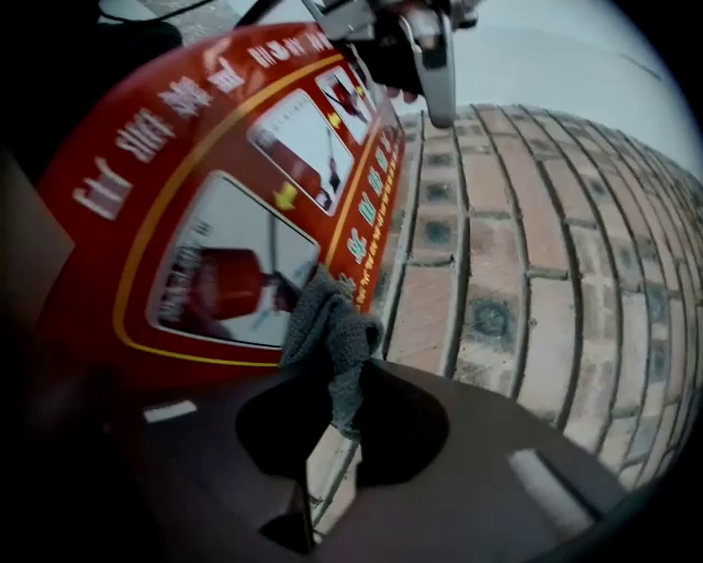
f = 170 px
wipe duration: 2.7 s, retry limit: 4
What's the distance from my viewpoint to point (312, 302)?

10.8 cm

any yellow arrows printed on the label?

Yes, there are.

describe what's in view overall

A wrist camera looks past dark gripper jaws that are at a piece of grey cloth. To the left is a shiny red curved object with a printed label showing instruction pictures and yellow arrows. Brickwork fills the right side, with a pale area above it.

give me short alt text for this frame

Gripper holding a grey cloth against a labelled red surface beside brickwork.

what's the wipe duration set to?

The wipe duration is 2.7 s.

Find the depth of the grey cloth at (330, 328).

10.8 cm

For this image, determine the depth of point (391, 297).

16.5 cm

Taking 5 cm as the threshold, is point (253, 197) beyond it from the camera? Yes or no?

yes

